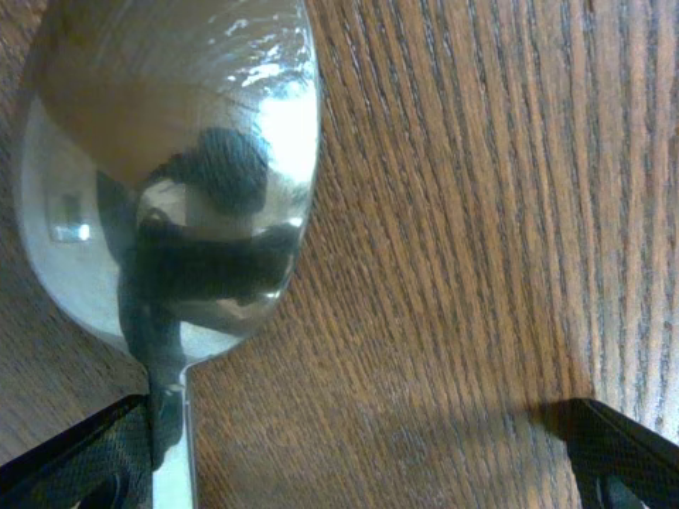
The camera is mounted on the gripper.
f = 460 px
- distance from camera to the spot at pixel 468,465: 10.2 centimeters
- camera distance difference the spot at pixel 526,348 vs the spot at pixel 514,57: 2.2 centimeters
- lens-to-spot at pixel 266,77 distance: 6.7 centimeters
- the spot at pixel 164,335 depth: 7.9 centimeters
